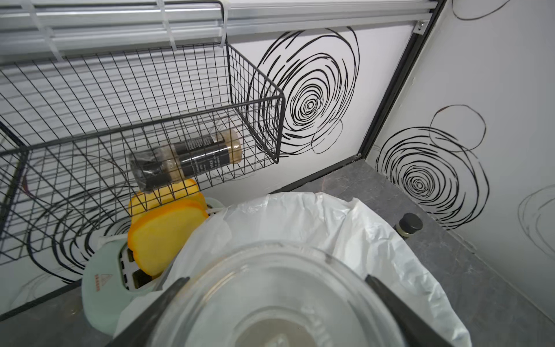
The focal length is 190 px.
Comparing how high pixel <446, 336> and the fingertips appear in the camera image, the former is lower.
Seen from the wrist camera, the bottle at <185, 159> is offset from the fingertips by 0.09 meters left.
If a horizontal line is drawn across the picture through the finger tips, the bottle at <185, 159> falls above it.
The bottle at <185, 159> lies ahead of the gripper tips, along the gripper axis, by 0.12 meters.
